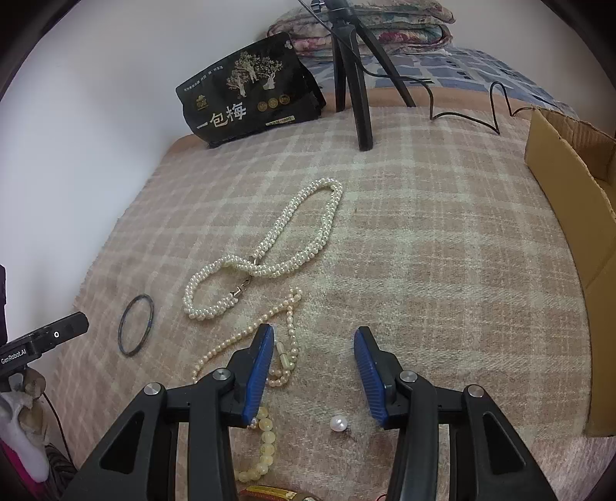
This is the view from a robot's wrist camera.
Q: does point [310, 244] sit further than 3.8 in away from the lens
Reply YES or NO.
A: YES
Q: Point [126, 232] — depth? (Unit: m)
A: Around 0.320 m
